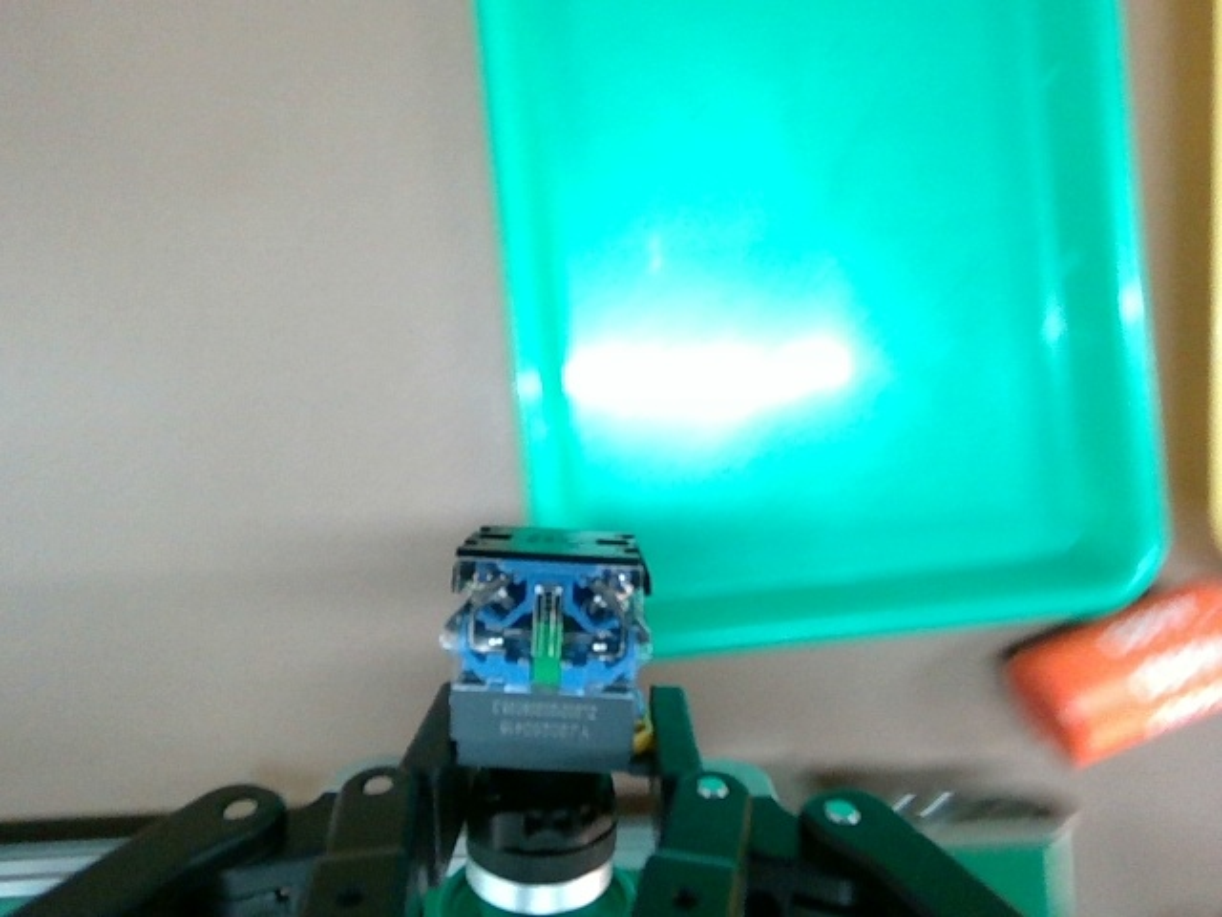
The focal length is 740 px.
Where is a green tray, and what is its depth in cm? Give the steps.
Pixel: (821, 239)
Edge pixels: (512, 334), (1143, 275)
Size in the image = sqrt((1143 - 512)^2 + (334 - 275)^2) = 634 px
Physical size: about 25.2 cm
Distance from the camera = focal length * physical size / size in the image = 740 * 25.2 / 634 = 29.4 cm
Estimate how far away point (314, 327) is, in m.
0.316
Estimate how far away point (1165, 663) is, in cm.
27.9
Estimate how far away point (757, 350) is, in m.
0.315
